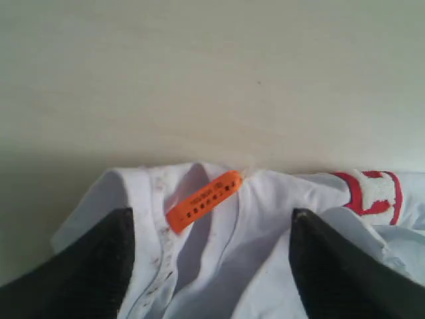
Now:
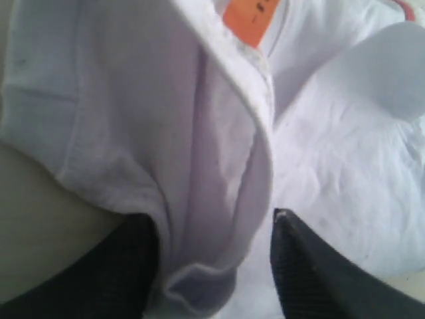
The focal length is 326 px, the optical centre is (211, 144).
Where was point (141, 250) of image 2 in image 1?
on the gripper
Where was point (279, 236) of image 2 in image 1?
on the gripper
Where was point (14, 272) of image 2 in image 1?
out of view
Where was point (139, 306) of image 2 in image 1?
on the gripper
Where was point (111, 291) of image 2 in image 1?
on the gripper
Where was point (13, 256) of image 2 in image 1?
out of view
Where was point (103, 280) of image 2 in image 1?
on the gripper
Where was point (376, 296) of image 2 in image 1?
on the gripper
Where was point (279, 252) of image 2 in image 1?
on the gripper
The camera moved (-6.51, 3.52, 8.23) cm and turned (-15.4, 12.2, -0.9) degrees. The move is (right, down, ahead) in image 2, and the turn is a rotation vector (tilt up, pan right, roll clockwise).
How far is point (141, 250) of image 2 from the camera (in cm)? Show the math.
Match in image 1: it moves with the camera, so can't triangulate
Estimated depth ≈ 9.8 cm
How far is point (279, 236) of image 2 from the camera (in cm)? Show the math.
Match in image 1: it moves with the camera, so can't triangulate
Estimated depth ≈ 10.7 cm
